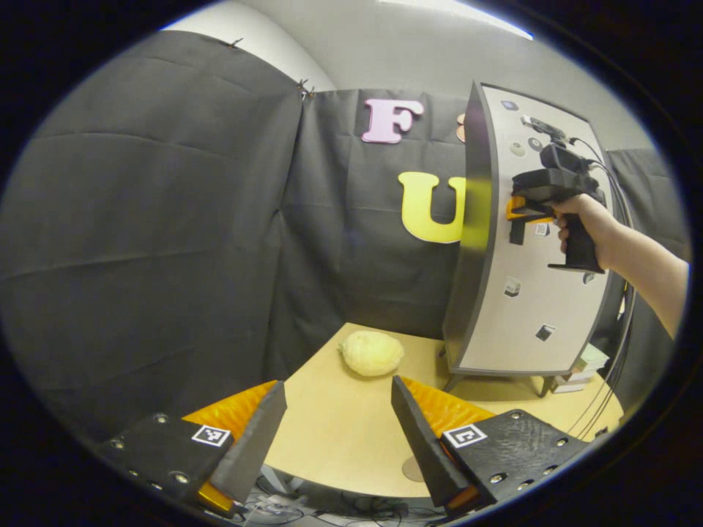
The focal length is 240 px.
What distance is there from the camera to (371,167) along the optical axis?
92.8 cm

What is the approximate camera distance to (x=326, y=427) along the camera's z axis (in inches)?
15.40

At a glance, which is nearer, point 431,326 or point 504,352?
point 504,352

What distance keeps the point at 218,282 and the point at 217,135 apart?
24.11 inches

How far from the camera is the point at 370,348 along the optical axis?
59.6 centimetres

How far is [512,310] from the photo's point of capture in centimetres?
41.4

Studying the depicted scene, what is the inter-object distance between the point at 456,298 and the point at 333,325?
0.589 m

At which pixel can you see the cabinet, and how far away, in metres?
(530, 241), 0.385 metres

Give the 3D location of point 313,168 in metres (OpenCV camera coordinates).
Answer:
(-0.166, -0.480, 0.954)

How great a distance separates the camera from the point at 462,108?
2.724 feet

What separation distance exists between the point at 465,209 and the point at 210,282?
0.890 meters

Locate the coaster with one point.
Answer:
[411, 469]

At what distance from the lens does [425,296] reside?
87.6 centimetres

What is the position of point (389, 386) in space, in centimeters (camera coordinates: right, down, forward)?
(10.9, 38.6, 56.0)

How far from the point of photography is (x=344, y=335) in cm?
86.0

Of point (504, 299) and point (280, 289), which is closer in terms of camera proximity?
point (504, 299)

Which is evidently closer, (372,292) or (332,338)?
(332,338)

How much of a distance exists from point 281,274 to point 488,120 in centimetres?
98.5

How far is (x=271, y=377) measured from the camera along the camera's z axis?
0.970 m
